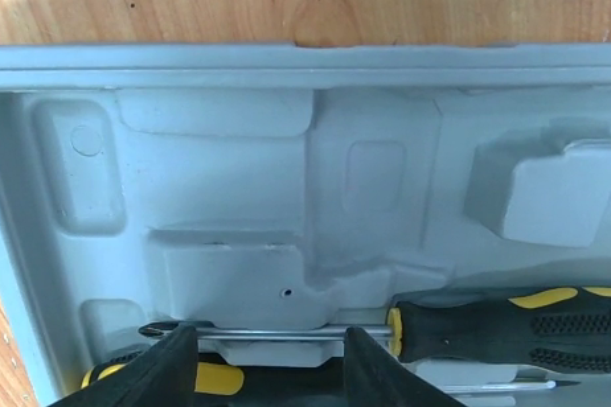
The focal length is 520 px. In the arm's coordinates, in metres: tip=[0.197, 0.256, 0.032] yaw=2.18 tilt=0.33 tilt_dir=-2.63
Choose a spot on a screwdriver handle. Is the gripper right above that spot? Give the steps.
Screwdriver handle: at (573, 331)
Going straight down, the gripper lands at: (268, 337)
Offset right in the image ≈ 0.083 m
Offset up in the image ≈ 0.008 m
Image right, in the arm's axes = (cos(yaw), sin(yaw)) = (cos(2.18), sin(2.18)) = (-0.572, 0.820)
Image up, in the arm's axes = (-sin(yaw), cos(yaw)) = (-0.820, -0.572)
Move = offset right × image right + offset up × image up = 0.083 × (-0.572, 0.820) + 0.008 × (-0.820, -0.572) = (-0.054, 0.063) m
Goal = tip + move = (0.197, 0.256) + (-0.054, 0.063) = (0.143, 0.319) m
Distance to move = √((-0.054)² + 0.063²) = 0.083 m
Lined up (within 0.02 m)? 0.083 ≥ 0.02, so no
